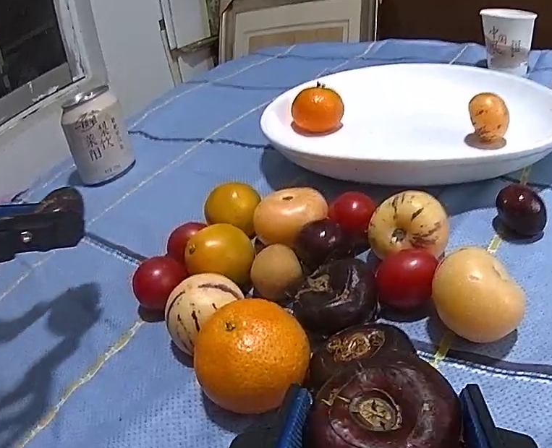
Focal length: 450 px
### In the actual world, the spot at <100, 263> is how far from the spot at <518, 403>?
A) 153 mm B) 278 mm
B

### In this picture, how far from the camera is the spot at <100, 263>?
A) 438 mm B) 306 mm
B

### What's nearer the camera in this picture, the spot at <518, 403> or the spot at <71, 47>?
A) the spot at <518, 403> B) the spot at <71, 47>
A

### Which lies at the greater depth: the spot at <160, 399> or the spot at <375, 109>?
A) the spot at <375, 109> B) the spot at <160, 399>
A

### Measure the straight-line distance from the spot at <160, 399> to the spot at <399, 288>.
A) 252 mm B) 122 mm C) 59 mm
B

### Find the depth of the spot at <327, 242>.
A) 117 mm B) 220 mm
B

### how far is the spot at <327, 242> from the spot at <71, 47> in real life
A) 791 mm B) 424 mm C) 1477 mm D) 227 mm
C

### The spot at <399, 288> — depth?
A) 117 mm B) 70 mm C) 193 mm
C

